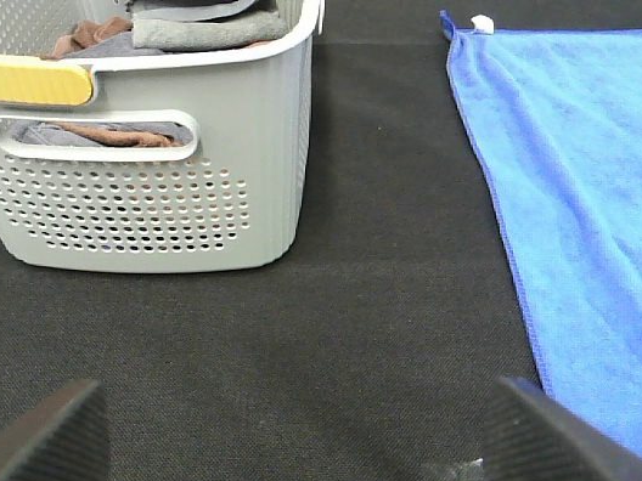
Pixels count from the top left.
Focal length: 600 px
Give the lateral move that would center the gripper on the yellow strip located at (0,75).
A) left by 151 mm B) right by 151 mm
A)
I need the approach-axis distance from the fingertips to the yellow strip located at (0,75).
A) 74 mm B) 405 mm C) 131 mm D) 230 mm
D)
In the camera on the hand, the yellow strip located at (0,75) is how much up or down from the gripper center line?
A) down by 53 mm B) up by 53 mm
B)
